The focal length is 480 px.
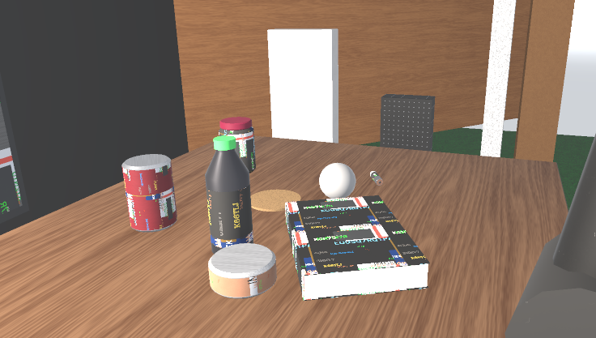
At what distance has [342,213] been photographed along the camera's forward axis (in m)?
0.731

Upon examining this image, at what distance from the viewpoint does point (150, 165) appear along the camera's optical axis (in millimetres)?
740

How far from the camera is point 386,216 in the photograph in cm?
71.4

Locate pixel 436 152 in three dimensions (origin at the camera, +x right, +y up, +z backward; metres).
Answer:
(0.334, 0.039, -1.140)

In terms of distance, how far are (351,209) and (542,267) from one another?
47.5cm

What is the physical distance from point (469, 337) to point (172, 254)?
413 mm

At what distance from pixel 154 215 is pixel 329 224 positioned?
0.913 feet

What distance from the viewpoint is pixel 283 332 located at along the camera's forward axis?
52.2 centimetres

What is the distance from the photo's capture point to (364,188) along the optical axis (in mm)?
927

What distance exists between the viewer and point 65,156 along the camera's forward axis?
1.069 meters

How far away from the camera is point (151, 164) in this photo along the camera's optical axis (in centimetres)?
74.3

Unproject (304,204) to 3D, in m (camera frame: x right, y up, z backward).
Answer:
(0.011, -0.057, -0.769)

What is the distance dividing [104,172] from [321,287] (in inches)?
31.03

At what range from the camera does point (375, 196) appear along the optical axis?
2.600 feet

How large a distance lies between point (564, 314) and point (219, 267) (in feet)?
1.395

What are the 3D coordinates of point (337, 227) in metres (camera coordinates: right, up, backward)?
(0.056, -0.083, -0.686)

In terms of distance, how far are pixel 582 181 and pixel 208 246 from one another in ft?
1.851

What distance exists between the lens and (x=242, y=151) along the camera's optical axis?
1.002m
